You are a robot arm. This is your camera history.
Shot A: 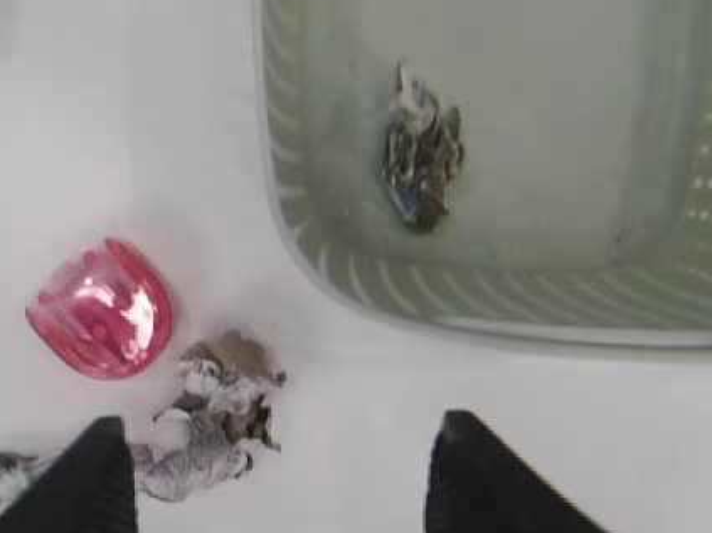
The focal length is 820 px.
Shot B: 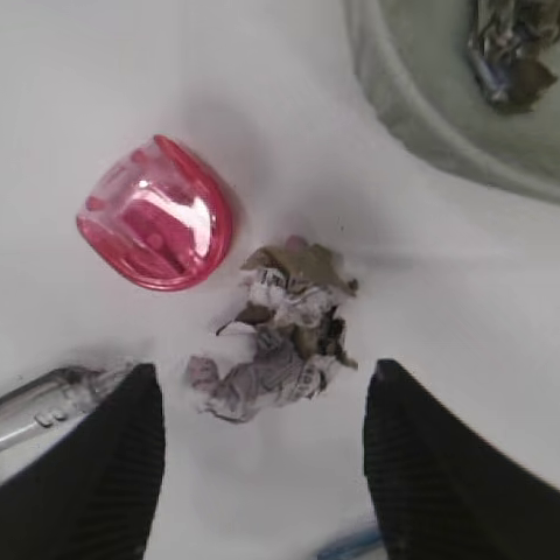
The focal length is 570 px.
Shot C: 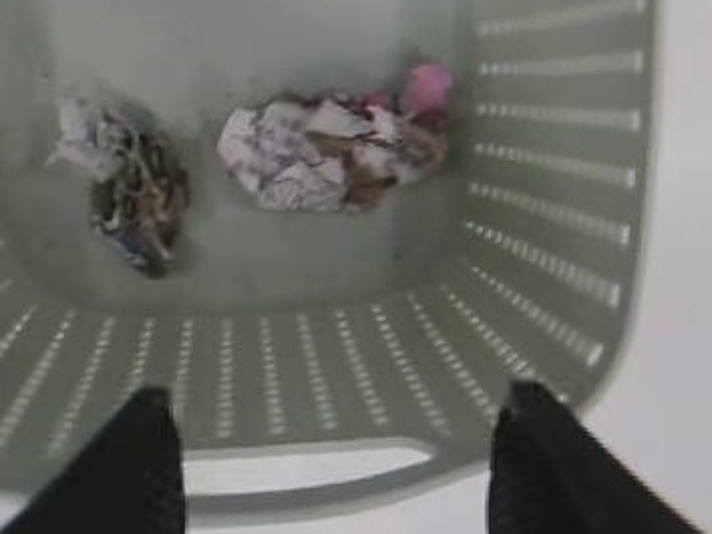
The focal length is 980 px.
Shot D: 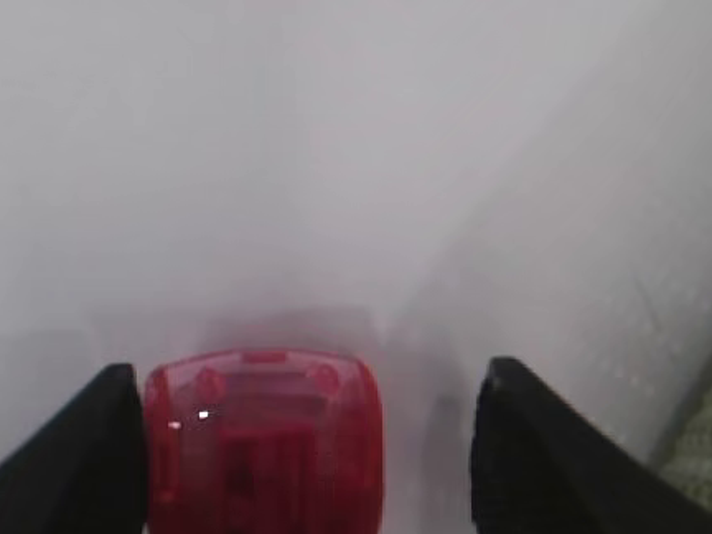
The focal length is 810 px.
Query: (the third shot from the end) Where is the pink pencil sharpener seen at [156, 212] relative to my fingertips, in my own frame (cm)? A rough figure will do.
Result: Left 3 centimeters, up 2 centimeters, forward 5 centimeters
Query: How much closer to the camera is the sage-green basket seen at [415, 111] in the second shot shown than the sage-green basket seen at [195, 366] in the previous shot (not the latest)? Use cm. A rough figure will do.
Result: 7 centimeters
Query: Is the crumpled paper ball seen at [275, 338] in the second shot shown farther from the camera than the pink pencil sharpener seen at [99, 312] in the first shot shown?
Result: No
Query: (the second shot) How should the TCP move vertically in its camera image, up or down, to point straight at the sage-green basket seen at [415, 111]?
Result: Up
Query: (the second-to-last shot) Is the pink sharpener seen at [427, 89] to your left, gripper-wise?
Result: No
